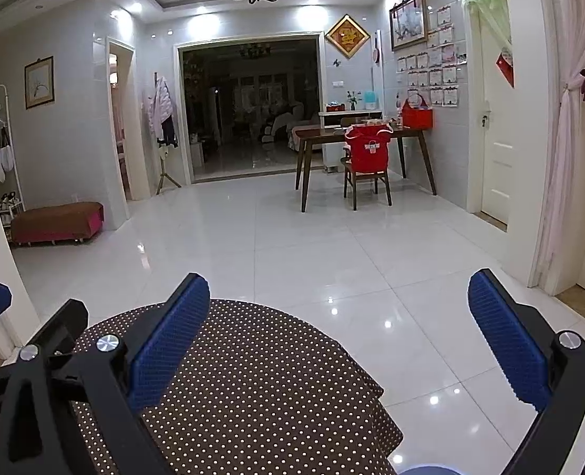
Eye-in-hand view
Query: For this image, determine the depth of the surface at x=114, y=152. Reply in plain English.
Result: The camera is separated from the surface at x=114, y=152 by 322 centimeters.
Query: camera to the surface at x=412, y=341 distance pls
Reply in plain English.
Result: Looking through the camera, the surface at x=412, y=341 is about 140 centimeters away.
Query: How far does the surface at x=414, y=202 lie from the point of view of this shot? Reply in plain English.
Result: The camera sees the surface at x=414, y=202 at a depth of 314 centimeters.
